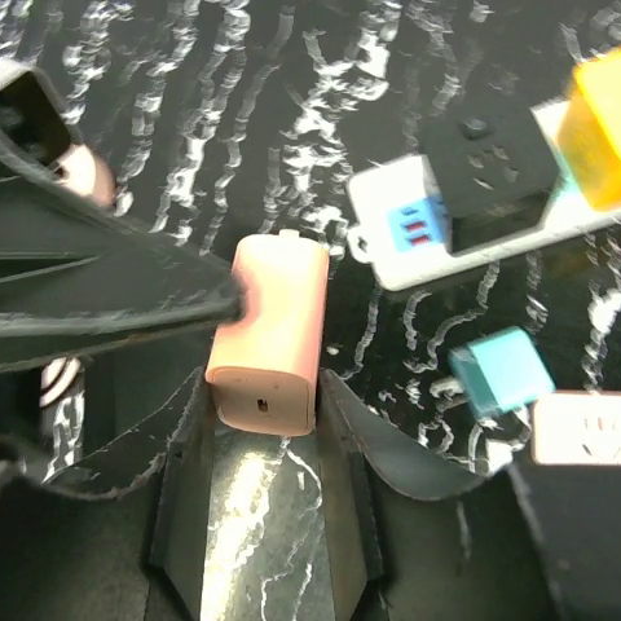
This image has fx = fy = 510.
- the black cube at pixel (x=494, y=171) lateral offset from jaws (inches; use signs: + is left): -4.6
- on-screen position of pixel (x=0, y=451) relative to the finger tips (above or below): below
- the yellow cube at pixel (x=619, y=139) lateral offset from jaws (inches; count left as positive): -6.7
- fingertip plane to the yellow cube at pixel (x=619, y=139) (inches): 5.5
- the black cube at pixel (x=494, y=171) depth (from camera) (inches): 10.1
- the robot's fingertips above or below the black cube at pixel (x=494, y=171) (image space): below
